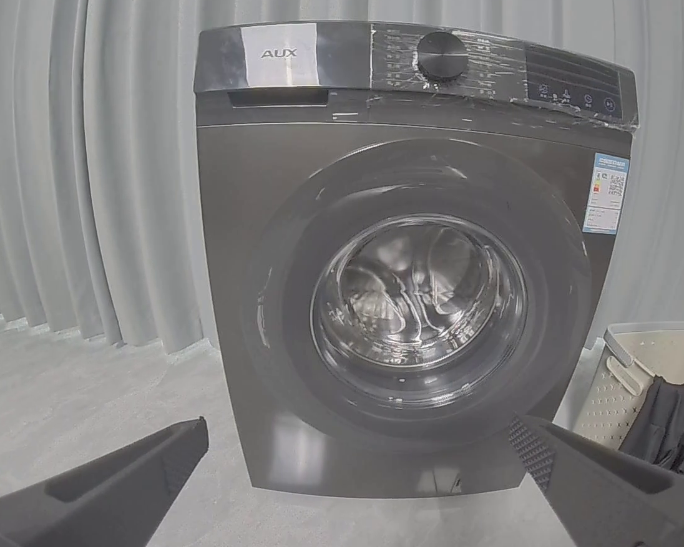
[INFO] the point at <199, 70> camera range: 32.7 centimetres
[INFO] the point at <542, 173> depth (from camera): 35.4 centimetres
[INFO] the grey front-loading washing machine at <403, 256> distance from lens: 43.9 centimetres
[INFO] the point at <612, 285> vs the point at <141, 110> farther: the point at <612, 285>
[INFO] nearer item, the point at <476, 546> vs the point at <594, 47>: the point at <476, 546>
